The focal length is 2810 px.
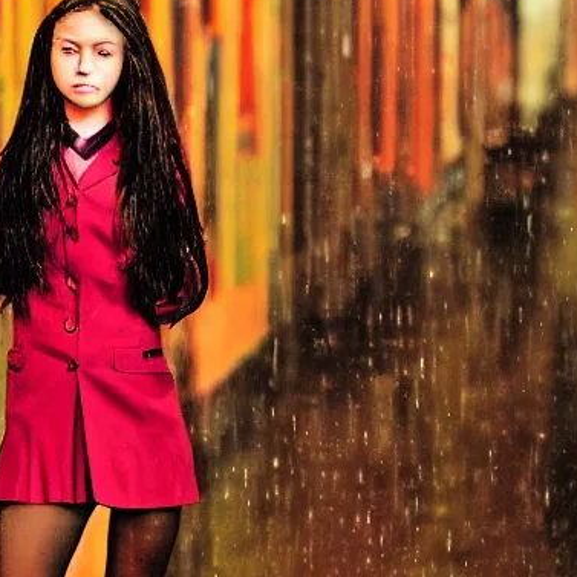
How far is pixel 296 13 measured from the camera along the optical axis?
15.7 m

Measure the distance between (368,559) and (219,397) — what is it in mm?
3787

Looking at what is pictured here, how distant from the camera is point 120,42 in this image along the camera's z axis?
514cm

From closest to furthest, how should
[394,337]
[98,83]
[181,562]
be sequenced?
[98,83] → [181,562] → [394,337]

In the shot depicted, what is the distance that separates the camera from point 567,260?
71.3ft

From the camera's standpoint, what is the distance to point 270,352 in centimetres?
1455

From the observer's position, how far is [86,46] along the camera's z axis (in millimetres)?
5114

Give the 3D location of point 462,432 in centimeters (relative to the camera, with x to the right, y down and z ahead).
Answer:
(75, 62, 1204)

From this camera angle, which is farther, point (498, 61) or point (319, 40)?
point (498, 61)

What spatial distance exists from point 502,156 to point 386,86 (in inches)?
332

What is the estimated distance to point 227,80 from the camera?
43.4 feet

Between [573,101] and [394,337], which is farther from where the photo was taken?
[573,101]

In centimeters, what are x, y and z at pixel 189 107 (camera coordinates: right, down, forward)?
(-43, -78, 1222)

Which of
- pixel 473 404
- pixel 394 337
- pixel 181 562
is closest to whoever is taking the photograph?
pixel 181 562

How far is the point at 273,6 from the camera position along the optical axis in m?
14.7

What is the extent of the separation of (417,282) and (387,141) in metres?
3.33

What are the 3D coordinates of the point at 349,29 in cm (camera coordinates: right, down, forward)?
(39, -166, 1814)

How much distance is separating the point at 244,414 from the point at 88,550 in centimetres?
331

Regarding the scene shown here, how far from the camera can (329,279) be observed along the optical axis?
675 inches

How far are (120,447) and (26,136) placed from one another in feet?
1.97

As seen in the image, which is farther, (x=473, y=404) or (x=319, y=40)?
(x=319, y=40)

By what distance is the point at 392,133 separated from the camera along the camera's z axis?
22.6 m

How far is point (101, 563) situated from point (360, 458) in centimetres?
261
